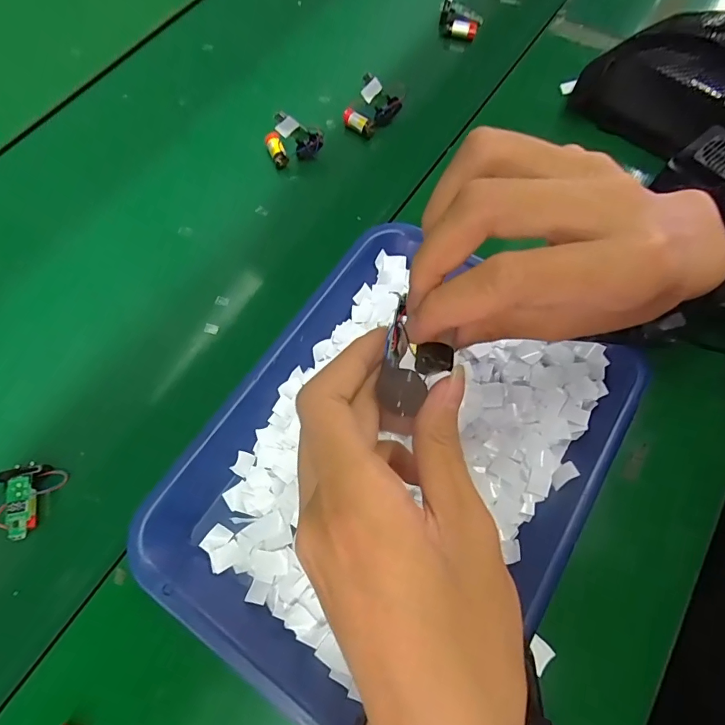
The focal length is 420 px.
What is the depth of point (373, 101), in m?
0.43
